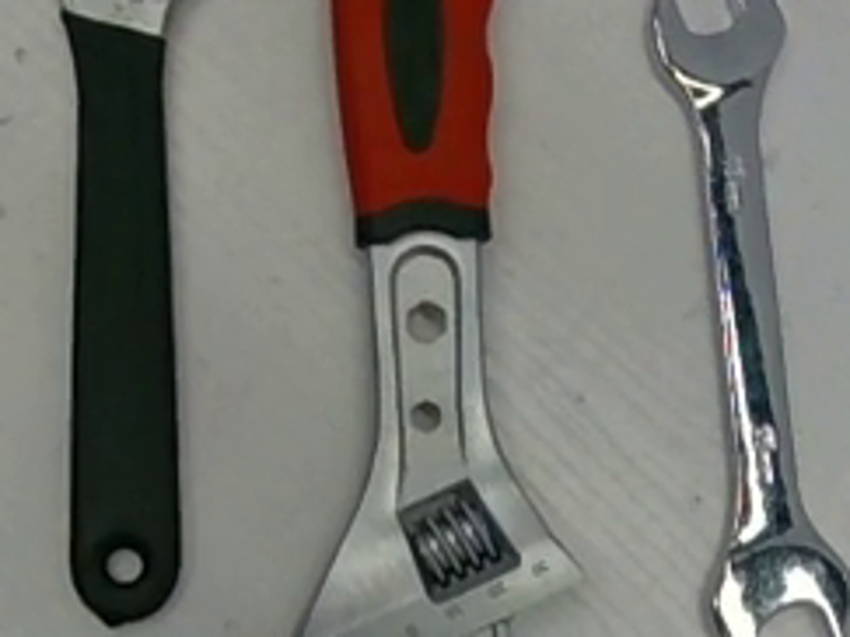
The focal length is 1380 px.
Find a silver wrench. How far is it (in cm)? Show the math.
Location: (778, 565)
Edges: (712, 35), (782, 609)
Apparent size = √((782 − 712)² + (609 − 35)²) = 578 px
Physical size ≈ 12.7 cm
Distance from the camera = focal length × physical size / apparent size = 1380 × 12.7 / 578 = 30.3 cm
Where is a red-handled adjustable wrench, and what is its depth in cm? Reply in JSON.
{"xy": [445, 554], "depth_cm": 29.0}
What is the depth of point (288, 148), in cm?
30.5
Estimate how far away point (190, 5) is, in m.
0.31
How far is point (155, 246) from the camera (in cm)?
29.9
